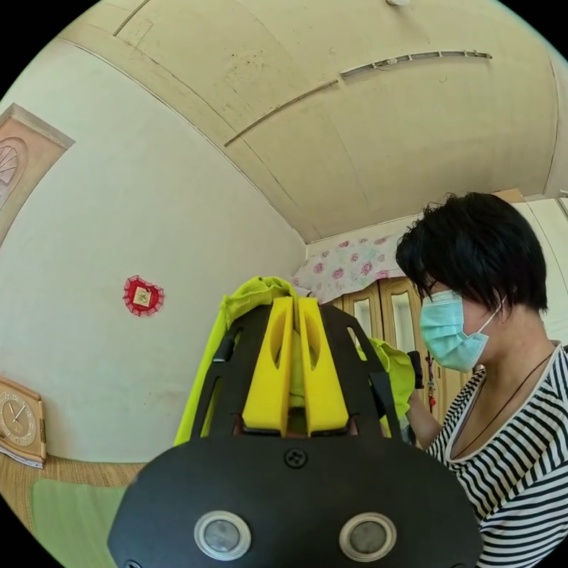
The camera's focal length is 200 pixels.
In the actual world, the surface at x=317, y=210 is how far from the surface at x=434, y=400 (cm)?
224
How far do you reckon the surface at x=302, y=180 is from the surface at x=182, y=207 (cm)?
124
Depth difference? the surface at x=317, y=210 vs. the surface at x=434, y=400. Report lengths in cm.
130
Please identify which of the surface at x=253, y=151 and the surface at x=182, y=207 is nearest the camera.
surface at x=182, y=207
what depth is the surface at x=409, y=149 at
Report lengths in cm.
143
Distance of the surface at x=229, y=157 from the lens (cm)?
189
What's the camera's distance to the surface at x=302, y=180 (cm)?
201
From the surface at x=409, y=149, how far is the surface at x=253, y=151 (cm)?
148
